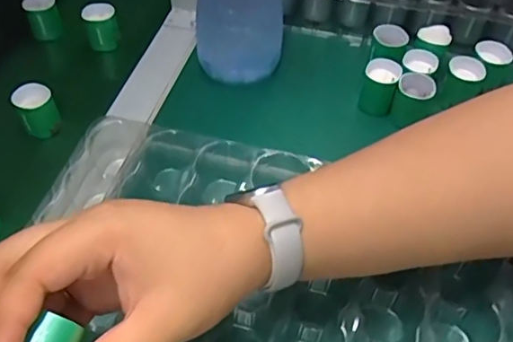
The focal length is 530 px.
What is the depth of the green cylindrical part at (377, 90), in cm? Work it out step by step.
Edges: (388, 58), (368, 115)
Physical size ≈ 5.0 cm
Size in pixels = sqrt((388 - 368)^2 + (115 - 58)^2) = 60 px
Distance from the camera = focal length * physical size / size in pixels = 530 * 5.0 / 60 = 44.2 cm
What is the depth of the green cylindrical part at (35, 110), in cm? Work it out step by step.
Edges: (23, 84), (52, 136)
Physical size ≈ 4.9 cm
Size in pixels = sqrt((52 - 23)^2 + (136 - 84)^2) = 60 px
Distance from the camera = focal length * physical size / size in pixels = 530 * 4.9 / 60 = 43.3 cm
